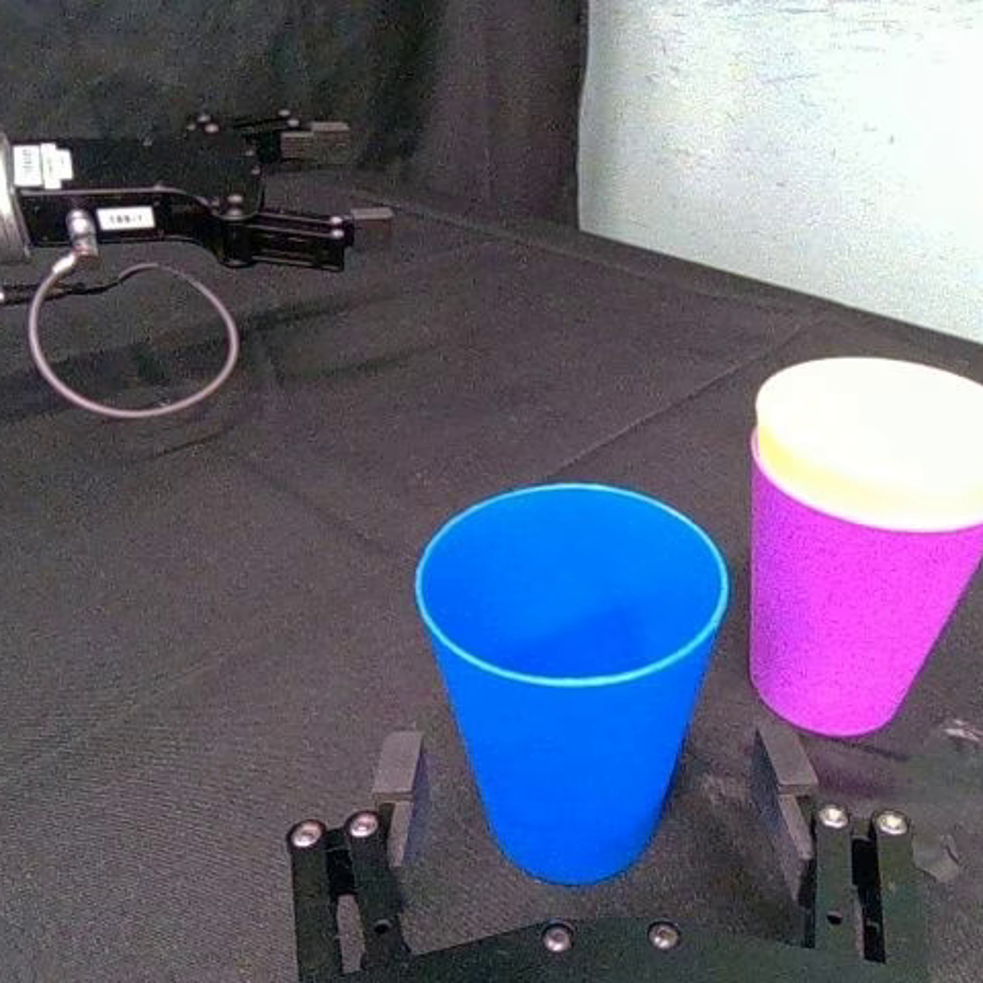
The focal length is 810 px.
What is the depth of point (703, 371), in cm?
42.6
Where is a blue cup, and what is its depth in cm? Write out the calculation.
Position in the image: (568, 599)
Edges: (539, 487), (651, 834)
Span in the image = sqrt((651 - 539)^2 + (834 - 487)^2) = 365 px
Physical span ≈ 8.8 cm
Depth = focal length * physical span / span in the image = 810 * 8.8 / 365 = 19.5 cm
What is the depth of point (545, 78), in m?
0.80
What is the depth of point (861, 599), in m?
0.19
